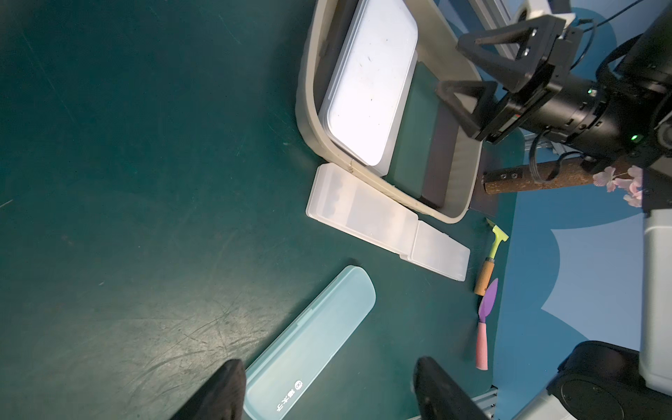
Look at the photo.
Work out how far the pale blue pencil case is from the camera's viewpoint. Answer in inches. 11.7 inches
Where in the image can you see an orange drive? Not in the image
